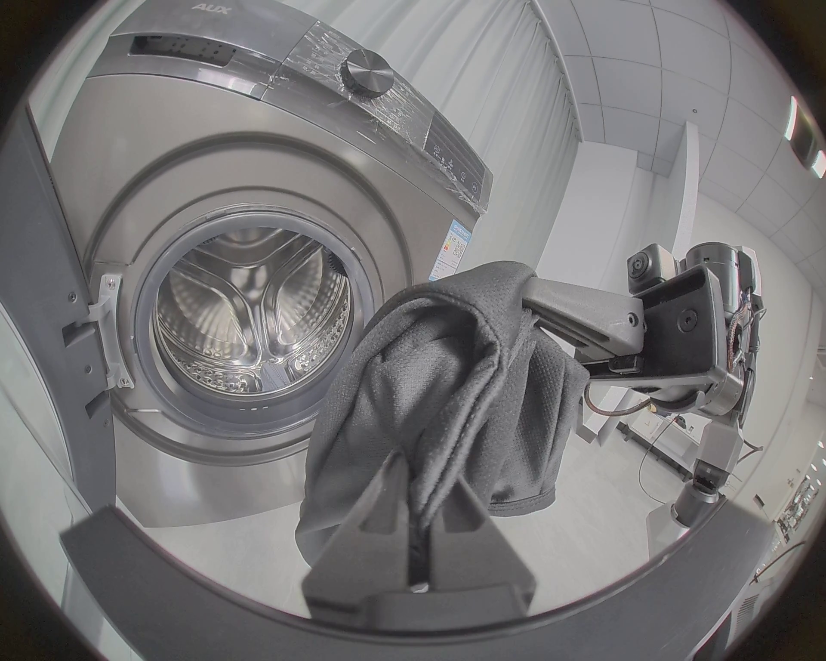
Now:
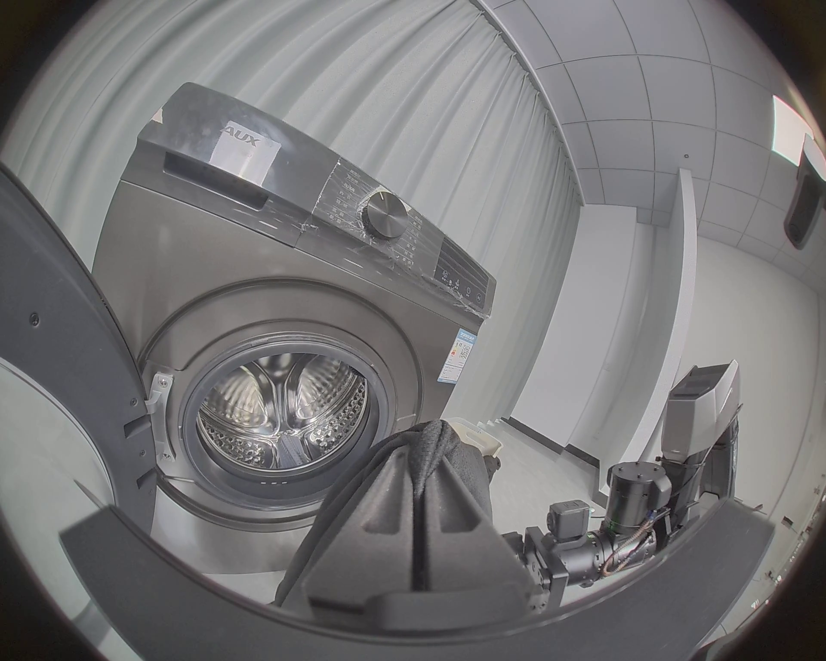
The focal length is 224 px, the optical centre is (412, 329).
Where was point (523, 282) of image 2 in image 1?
[516, 210]
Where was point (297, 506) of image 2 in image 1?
[279, 431]
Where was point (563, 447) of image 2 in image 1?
hidden
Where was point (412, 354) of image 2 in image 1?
[401, 241]
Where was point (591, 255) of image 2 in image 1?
[587, 192]
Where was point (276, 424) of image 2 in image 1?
[257, 352]
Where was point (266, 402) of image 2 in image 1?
[244, 329]
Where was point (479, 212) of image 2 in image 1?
[471, 130]
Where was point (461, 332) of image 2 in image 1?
[454, 224]
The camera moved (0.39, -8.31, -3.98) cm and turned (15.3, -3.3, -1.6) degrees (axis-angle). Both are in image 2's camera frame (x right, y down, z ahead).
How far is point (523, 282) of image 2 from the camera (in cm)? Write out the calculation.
In image 1: (516, 210)
Lens distortion: too large to triangulate
Estimated depth ≈ 164.0 cm
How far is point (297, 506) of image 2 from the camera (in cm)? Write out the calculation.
In image 1: (279, 431)
Lens distortion: too large to triangulate
Estimated depth ≈ 31.1 cm
